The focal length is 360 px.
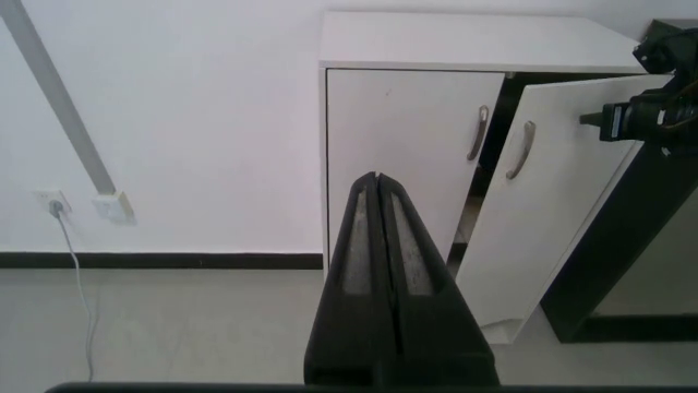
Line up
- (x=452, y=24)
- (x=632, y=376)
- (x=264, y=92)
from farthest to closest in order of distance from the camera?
(x=632, y=376) > (x=264, y=92) > (x=452, y=24)

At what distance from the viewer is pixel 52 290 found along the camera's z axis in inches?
37.38

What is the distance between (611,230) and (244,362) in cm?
83.9

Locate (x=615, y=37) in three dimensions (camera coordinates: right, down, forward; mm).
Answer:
(397, -241, 526)

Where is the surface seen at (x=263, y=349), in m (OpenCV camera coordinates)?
(-0.203, 0.358, 0.858)

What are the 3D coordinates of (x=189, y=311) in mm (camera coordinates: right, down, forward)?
(-409, 286, 920)

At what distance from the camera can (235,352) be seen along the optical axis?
2.797 feet

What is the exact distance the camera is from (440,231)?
0.604 m

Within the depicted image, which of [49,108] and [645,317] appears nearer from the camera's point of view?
[49,108]

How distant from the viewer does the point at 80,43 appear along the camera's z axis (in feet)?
2.048

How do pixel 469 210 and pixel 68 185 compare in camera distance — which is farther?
pixel 68 185

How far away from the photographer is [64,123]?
70.1cm

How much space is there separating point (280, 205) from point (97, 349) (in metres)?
0.554

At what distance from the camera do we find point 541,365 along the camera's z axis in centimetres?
86.6

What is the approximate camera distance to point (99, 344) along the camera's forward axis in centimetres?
85.7

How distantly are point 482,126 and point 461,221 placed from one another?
8.36 inches

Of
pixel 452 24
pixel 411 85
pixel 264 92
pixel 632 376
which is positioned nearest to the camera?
pixel 411 85

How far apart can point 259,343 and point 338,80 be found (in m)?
0.693

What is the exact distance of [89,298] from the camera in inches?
36.91

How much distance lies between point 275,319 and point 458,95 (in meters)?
0.713

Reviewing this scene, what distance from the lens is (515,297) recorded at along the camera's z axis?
29.26 inches

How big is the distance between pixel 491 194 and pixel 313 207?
1.453 ft

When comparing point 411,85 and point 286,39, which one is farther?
point 286,39
